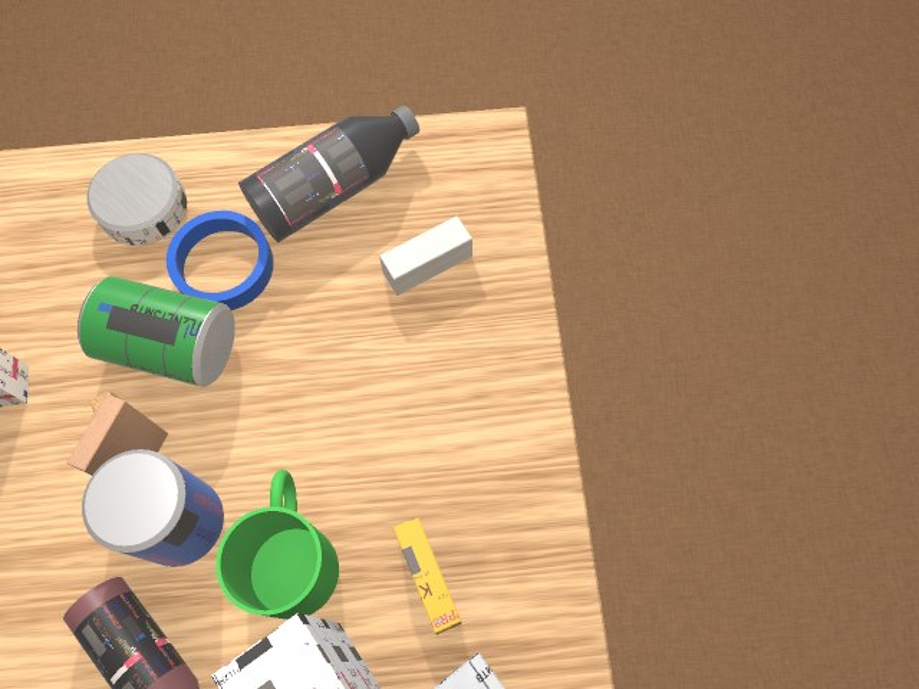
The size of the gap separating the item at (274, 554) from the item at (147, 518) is 3.1 cm.
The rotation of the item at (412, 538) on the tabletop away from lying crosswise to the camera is 67 deg.
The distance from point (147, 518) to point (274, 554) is 12.8 cm.
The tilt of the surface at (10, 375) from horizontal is 90 deg.
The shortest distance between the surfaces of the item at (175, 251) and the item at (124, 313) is 0.6 cm.
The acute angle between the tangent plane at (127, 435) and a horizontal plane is 90 deg.
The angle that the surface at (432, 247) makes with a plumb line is 89 deg.
